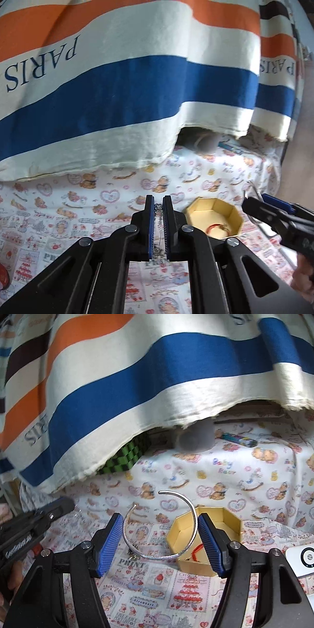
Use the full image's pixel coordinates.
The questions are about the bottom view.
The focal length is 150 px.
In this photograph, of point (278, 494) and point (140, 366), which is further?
point (278, 494)

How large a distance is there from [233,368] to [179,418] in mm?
115

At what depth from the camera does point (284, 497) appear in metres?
0.203

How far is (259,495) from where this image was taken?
8.41 inches

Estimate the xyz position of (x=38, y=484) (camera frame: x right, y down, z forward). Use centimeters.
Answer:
(-32.7, 3.5, 31.2)

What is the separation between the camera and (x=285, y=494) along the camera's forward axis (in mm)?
201

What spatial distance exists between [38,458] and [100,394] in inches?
9.69

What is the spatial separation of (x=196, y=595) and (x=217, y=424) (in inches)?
12.61

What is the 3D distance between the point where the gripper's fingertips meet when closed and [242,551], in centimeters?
7.8

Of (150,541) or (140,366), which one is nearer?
(140,366)

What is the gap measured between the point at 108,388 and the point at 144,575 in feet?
0.957

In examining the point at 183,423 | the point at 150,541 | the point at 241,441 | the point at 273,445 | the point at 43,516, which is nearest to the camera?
the point at 43,516

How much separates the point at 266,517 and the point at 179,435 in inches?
9.52

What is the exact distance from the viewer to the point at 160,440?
0.347 metres

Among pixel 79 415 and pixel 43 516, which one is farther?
pixel 79 415

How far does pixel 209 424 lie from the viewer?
8.94 inches

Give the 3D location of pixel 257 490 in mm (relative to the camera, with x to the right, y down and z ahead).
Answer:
(172, 32, 211)

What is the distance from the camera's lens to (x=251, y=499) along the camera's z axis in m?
0.227

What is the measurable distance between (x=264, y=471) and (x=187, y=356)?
20.0 cm

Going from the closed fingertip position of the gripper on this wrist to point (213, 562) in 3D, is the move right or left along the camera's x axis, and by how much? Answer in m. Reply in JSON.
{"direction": "right", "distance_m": 0.028}

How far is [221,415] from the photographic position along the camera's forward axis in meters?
0.288

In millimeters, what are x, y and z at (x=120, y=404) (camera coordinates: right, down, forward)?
(-55, -99, 201)

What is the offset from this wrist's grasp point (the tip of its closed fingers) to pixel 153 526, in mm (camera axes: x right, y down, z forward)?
(-12, 78, 180)

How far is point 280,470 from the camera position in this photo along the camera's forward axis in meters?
0.186

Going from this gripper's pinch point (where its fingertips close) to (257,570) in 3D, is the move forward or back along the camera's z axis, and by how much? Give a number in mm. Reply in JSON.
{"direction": "back", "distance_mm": 73}

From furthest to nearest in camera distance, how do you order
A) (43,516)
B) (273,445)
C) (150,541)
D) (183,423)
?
(150,541) → (273,445) → (183,423) → (43,516)

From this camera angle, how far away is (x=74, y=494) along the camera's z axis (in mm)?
357
